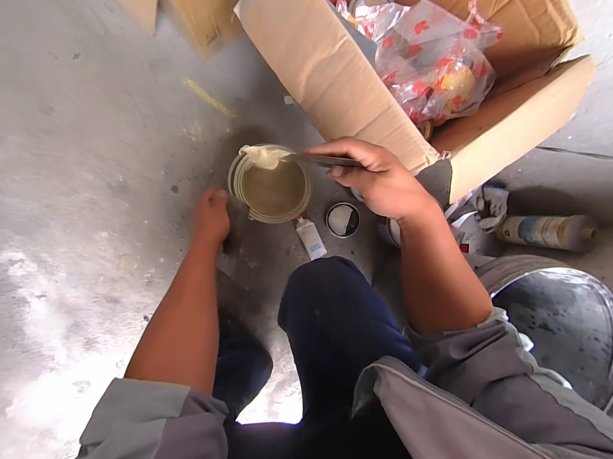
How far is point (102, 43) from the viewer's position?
61.5 cm

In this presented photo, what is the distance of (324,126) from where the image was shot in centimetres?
44.1

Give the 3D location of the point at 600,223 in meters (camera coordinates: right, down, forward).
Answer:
(0.686, -0.013, 0.619)

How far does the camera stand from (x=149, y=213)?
0.653 meters

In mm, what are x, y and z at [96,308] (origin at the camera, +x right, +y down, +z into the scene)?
(-506, 191, 639)

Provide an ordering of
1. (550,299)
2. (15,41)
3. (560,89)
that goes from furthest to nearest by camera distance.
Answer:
(15,41) → (550,299) → (560,89)

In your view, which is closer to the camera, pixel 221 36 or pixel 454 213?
pixel 221 36

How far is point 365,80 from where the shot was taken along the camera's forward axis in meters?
0.370

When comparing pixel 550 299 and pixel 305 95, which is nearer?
pixel 305 95

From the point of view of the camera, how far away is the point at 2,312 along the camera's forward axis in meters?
0.604

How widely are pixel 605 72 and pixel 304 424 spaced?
0.775 m

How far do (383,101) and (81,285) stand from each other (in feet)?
2.489

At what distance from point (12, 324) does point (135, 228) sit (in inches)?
13.34

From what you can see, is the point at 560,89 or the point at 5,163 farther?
the point at 5,163

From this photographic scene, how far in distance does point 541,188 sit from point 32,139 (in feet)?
4.130

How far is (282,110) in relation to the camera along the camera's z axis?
2.208 ft

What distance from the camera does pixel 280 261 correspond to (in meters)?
0.703

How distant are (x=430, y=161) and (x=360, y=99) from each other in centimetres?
13.8

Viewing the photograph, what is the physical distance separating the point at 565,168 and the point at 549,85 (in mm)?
349

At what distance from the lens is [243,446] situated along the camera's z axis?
1.438 ft

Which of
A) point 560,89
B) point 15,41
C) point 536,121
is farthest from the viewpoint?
point 15,41

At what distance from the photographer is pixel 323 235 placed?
718 mm

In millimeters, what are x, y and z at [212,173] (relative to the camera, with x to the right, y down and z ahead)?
(-236, -141, 663)
